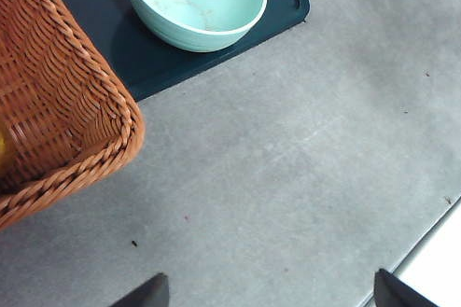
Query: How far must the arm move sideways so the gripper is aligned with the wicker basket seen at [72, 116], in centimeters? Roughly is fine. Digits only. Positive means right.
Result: -14
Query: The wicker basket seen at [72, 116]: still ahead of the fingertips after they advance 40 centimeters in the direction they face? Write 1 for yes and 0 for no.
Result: 0
